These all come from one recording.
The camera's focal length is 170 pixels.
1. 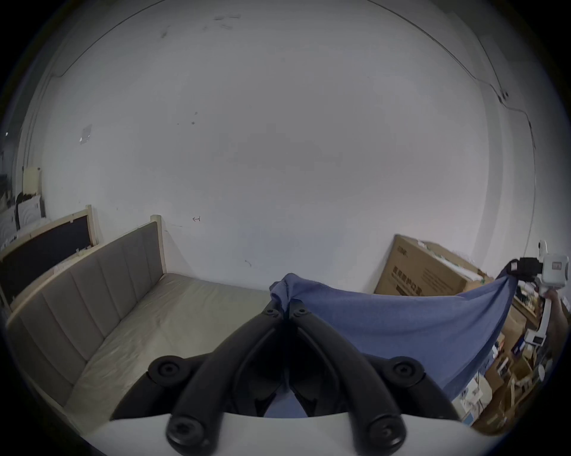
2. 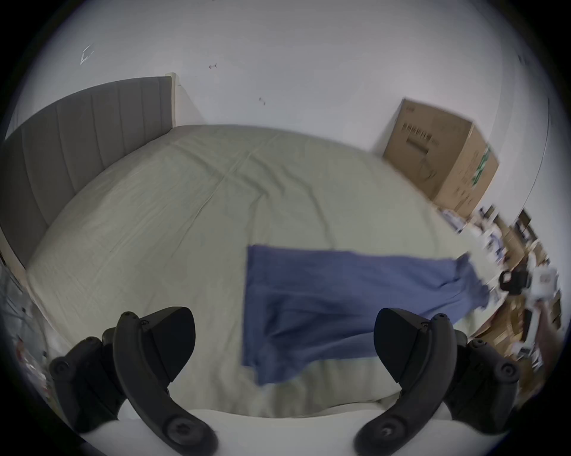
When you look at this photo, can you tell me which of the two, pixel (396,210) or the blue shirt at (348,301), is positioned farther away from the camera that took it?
Between pixel (396,210) and the blue shirt at (348,301), the more distant from the lens is pixel (396,210).
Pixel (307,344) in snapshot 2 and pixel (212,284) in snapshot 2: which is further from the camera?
Comparing pixel (307,344) in snapshot 2 with pixel (212,284) in snapshot 2, the object at greater depth is pixel (212,284) in snapshot 2.
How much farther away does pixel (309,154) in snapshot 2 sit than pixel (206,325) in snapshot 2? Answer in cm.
The front-to-back separation from pixel (206,325) in snapshot 2 back to pixel (309,154) in snapshot 2 is 48.2 centimeters.
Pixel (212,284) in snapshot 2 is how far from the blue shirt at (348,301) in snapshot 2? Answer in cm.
The segment joining the blue shirt at (348,301) in snapshot 2 and pixel (212,284) in snapshot 2 has a length of 19.1 centimeters.
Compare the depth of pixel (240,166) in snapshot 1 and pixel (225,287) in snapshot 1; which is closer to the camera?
Measured from the camera, the closer of pixel (240,166) in snapshot 1 and pixel (225,287) in snapshot 1 is pixel (240,166) in snapshot 1.
